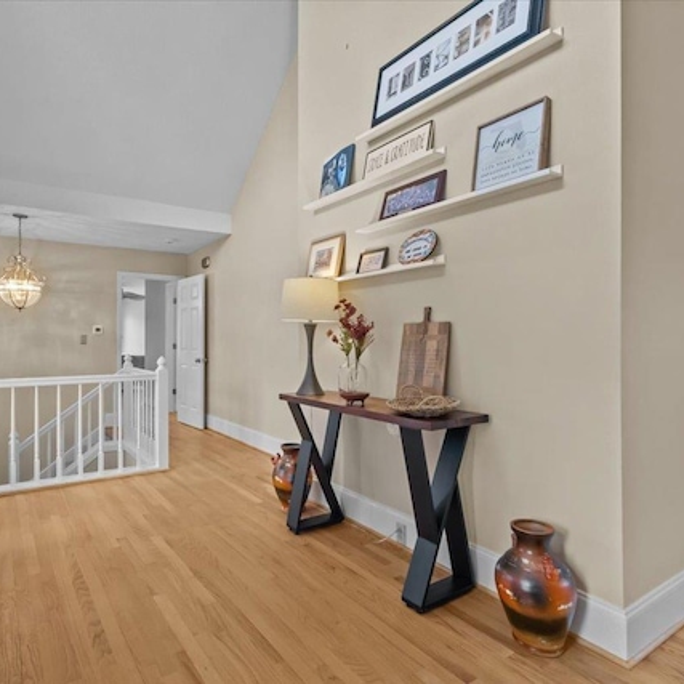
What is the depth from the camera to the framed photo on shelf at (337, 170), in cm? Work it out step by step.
Edges: (354, 144), (320, 196)
Physical size across the view ≈ 40.8 cm
Size in pixels = √((354 − 320)² + (196 − 144)²) = 62 px
Focal length ≈ 480 px
Depth = focal length × physical size / size in pixels = 480 × 40.8 / 62 = 315.9 cm
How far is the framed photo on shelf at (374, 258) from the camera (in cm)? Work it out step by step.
Edges: (357, 263), (388, 257)
Physical size across the view ≈ 18.6 cm
Size in pixels = √((388 − 357)² + (263 − 257)²) = 32 px
Depth = focal length × physical size / size in pixels = 480 × 18.6 / 32 = 279.0 cm
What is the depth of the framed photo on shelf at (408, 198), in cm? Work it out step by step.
Edges: (380, 208), (446, 183)
Physical size across the view ≈ 37.6 cm
Size in pixels = √((446 − 380)² + (208 − 183)²) = 71 px
Depth = focal length × physical size / size in pixels = 480 × 37.6 / 71 = 254.2 cm
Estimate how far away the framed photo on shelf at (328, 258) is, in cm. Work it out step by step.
Edges: (326, 237), (326, 277)
Physical size across the view ≈ 27.0 cm
Size in pixels = 277 − 237 = 40 px
Depth = focal length × physical size / size in pixels = 480 × 27.0 / 40 = 324.0 cm
